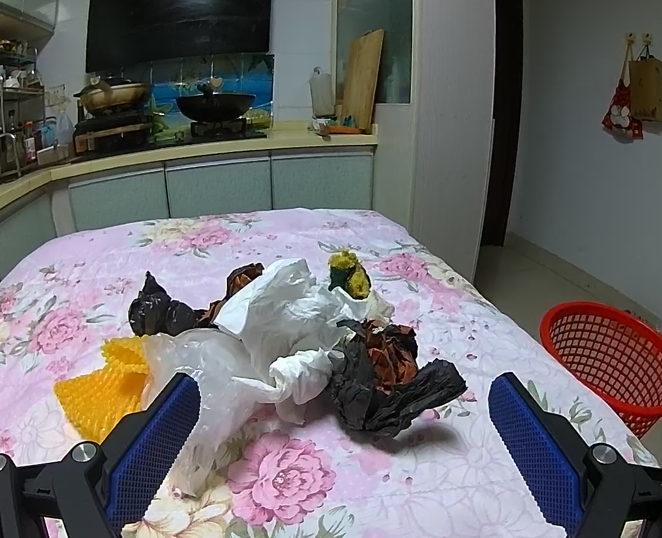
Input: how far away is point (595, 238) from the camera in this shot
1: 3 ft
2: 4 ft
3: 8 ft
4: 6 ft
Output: 4
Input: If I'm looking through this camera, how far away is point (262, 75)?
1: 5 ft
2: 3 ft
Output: 1
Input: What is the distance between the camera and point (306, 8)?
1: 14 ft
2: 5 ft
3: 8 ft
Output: 2
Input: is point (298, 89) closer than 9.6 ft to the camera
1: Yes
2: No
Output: 1
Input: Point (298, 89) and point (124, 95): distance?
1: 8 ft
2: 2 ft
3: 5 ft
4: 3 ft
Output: 4
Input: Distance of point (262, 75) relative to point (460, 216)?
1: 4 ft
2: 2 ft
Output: 1
